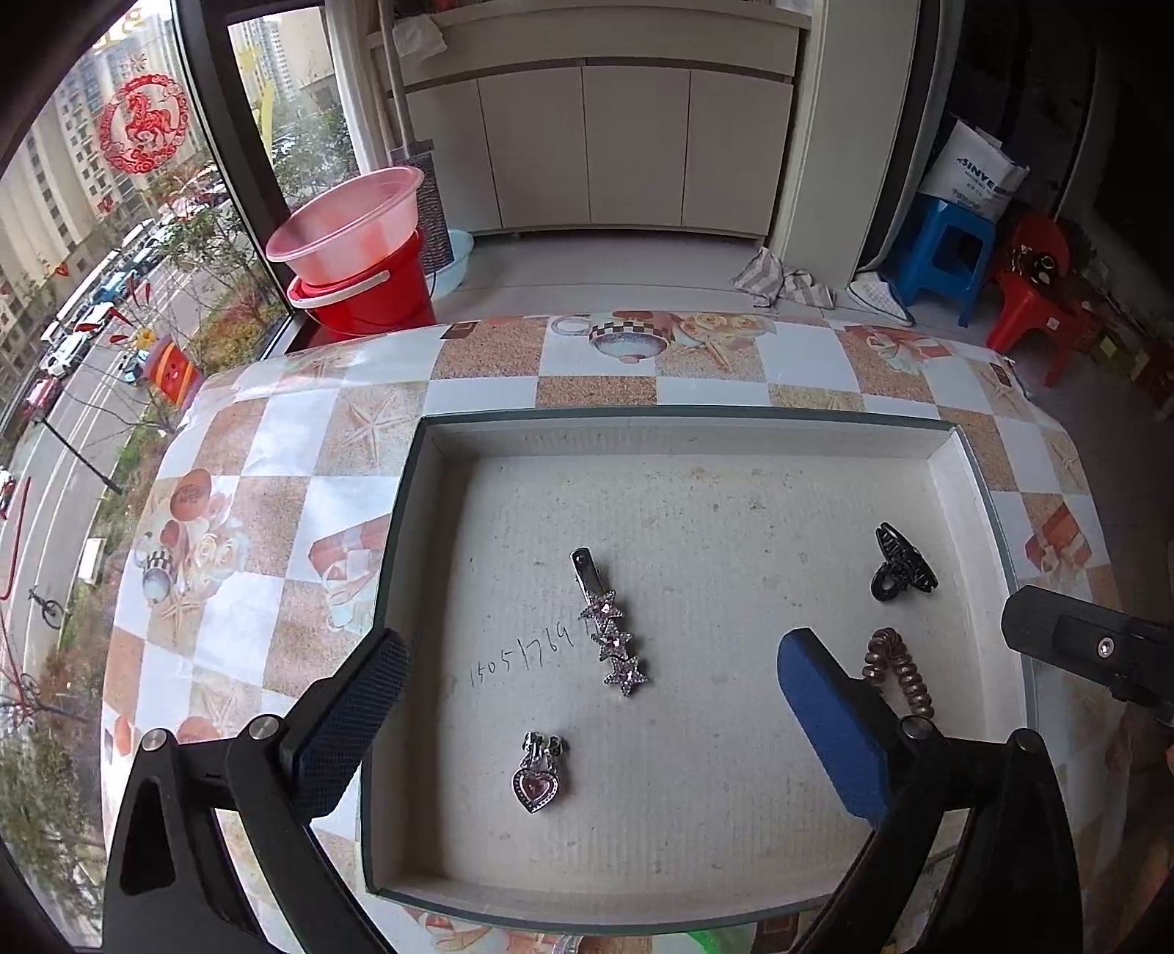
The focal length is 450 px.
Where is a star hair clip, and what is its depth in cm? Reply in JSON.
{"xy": [606, 624], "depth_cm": 17.9}
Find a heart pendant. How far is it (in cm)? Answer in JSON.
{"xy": [538, 780], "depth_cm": 14.9}
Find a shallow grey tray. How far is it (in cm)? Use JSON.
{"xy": [683, 434], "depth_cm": 21.0}
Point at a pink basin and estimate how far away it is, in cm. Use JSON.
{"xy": [348, 235], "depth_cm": 66.2}
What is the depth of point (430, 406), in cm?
24.4
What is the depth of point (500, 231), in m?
1.278
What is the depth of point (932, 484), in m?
0.212
